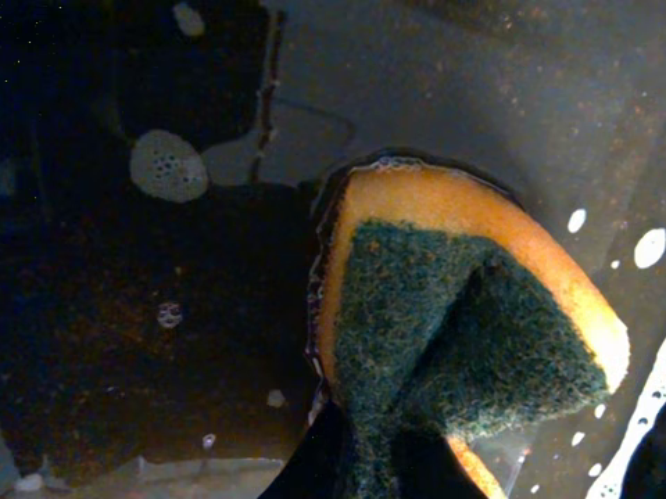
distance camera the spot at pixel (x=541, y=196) 9.2cm
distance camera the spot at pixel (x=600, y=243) 10.3cm
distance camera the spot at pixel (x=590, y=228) 10.0cm
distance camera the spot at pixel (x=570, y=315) 6.7cm
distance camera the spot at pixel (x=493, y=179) 8.7cm
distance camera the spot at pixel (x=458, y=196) 7.1cm
